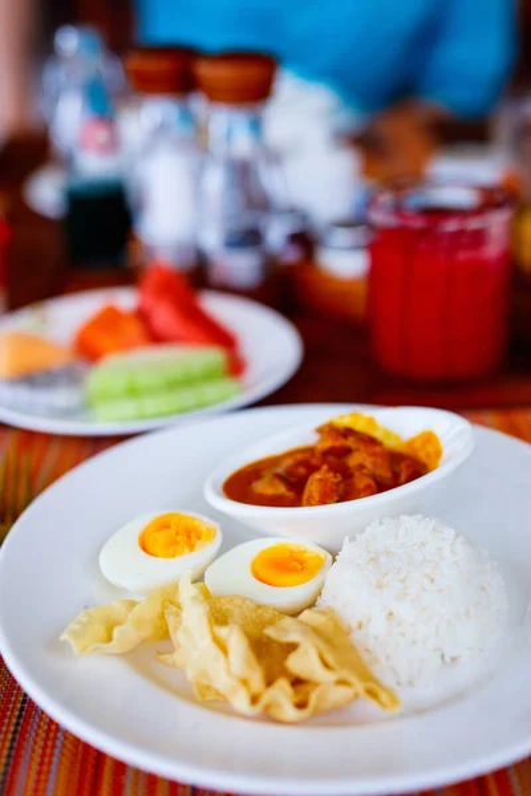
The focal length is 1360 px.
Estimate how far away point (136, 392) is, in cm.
73.9
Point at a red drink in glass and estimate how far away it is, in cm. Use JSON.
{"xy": [440, 280], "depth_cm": 74.5}
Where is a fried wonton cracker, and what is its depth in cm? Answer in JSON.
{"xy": [268, 658], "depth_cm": 53.1}
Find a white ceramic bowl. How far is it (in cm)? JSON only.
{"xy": [351, 510], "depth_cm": 58.5}
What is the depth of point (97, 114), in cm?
104.6
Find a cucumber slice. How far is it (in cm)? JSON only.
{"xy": [166, 401], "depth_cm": 72.5}
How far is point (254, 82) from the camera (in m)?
0.839
